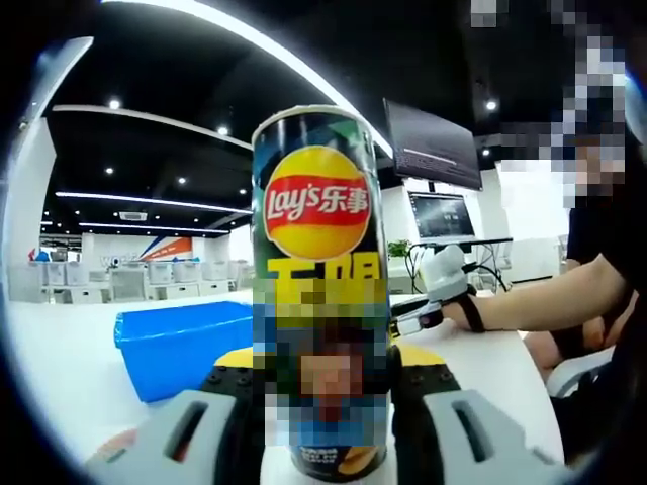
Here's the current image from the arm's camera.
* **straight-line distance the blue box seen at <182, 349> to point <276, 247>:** 18.2 cm.
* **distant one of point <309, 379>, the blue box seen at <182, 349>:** The blue box seen at <182, 349>.
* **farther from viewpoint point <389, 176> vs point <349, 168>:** Point <389, 176>.
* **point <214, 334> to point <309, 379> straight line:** 17.5 cm.
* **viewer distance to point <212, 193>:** 453.7 cm.
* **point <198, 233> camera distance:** 568.1 cm.
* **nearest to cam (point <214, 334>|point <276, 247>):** Point <276, 247>.
